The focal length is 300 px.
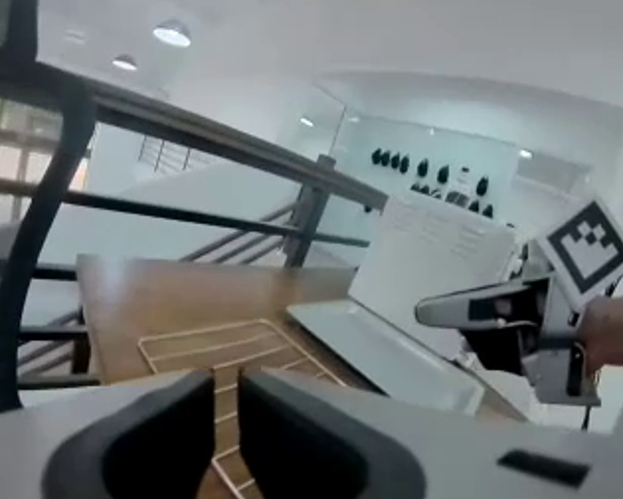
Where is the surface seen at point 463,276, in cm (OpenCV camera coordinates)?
(27.0, 4.9, 53.5)

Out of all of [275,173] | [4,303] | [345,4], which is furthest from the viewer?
[345,4]

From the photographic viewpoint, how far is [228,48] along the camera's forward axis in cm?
405.3

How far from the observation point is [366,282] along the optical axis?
0.651 m

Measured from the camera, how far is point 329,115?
176.31 inches

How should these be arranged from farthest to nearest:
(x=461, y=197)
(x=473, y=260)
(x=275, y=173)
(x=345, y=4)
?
1. (x=345, y=4)
2. (x=461, y=197)
3. (x=275, y=173)
4. (x=473, y=260)

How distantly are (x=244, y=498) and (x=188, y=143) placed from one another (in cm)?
61.8

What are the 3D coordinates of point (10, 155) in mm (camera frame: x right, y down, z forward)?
(-340, -107, 220)

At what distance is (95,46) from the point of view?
386.1 cm

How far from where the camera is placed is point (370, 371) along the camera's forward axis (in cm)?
44.6

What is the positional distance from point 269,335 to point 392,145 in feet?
15.219

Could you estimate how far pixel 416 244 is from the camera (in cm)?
58.9

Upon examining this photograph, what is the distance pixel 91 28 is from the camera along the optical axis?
3.562 metres

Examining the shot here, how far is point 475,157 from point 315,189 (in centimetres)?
374.3

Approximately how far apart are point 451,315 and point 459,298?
0.055ft

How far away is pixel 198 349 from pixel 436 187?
4376 mm

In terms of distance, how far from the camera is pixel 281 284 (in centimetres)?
64.3

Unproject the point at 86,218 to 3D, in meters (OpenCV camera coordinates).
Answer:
(-1.512, -0.193, 1.635)

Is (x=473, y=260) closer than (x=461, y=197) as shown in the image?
Yes

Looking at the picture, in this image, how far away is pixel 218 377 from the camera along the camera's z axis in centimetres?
30.1

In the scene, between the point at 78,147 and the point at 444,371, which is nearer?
the point at 78,147

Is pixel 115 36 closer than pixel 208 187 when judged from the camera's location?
No

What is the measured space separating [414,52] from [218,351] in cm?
290.9
